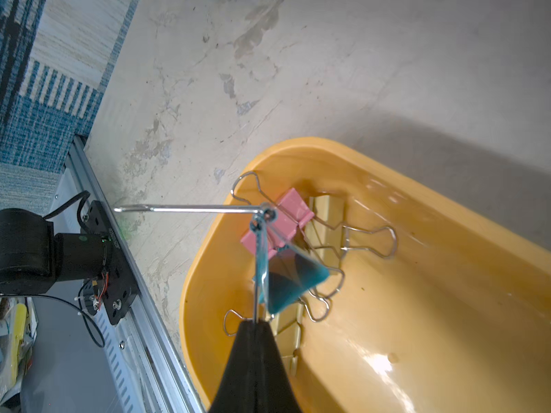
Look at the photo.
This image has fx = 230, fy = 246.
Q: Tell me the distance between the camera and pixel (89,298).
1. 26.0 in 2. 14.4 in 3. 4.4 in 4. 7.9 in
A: 2
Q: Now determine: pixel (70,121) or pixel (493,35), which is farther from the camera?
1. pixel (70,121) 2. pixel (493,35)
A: 1
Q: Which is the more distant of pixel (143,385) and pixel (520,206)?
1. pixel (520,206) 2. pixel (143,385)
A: 2
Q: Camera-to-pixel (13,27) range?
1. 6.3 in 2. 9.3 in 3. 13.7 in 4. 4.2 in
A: 3
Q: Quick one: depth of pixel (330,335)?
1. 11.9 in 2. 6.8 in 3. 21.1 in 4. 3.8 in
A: 2
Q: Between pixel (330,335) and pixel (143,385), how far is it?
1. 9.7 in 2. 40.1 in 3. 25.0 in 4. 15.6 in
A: 1
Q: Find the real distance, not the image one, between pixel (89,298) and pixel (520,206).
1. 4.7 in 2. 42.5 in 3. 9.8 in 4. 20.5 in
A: 4
